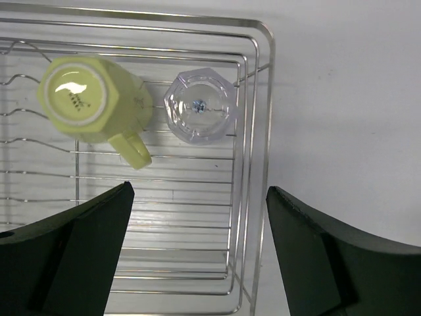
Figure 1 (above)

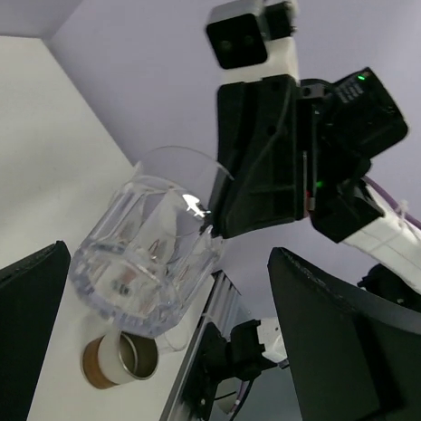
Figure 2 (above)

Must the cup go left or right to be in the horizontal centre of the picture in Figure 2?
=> right
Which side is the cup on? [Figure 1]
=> left
